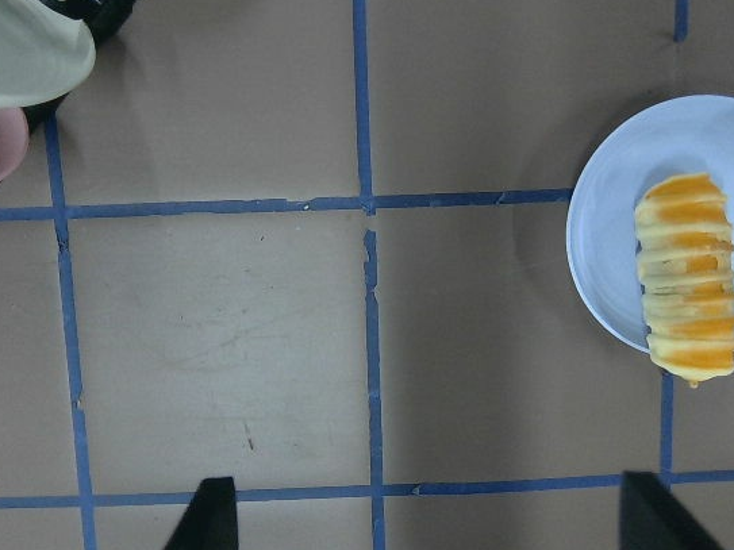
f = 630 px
estimated 3D distance, the spot at (x=485, y=26) to the spot at (x=730, y=402):
364 millimeters
estimated 3D distance, the spot at (x=367, y=485) to the spot at (x=73, y=154):
353 millimeters
estimated 3D distance, the spot at (x=660, y=514) to the spot at (x=526, y=179):
390 millimeters
larger camera distance the spot at (x=660, y=514) or the spot at (x=730, y=402):
the spot at (x=730, y=402)
the spot at (x=526, y=179) distance to camera:
489 millimeters
the spot at (x=485, y=26) distance to camera:
471 millimeters
the spot at (x=367, y=485) depth:
524 millimeters
